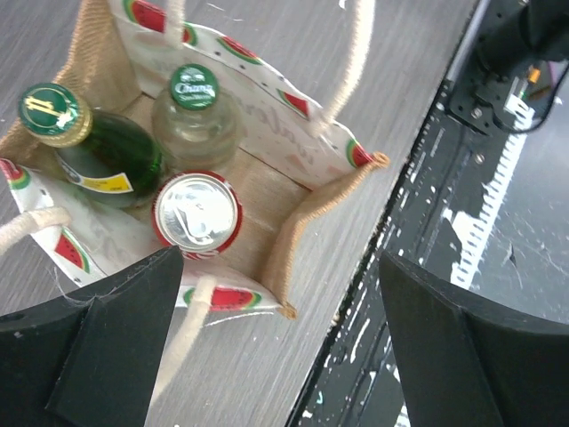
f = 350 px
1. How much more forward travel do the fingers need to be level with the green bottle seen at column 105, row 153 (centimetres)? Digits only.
7.6
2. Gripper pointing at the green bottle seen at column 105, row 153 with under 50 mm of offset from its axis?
nope
